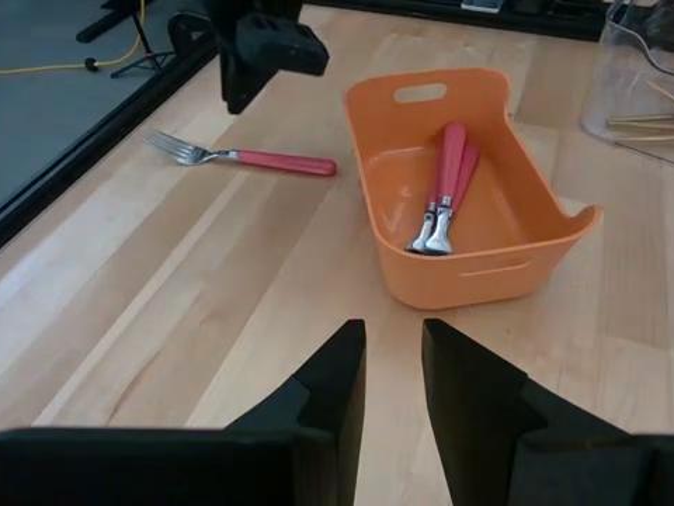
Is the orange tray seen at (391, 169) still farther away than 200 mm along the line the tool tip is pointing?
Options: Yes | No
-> Yes
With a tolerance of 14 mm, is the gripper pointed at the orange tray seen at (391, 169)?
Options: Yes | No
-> No
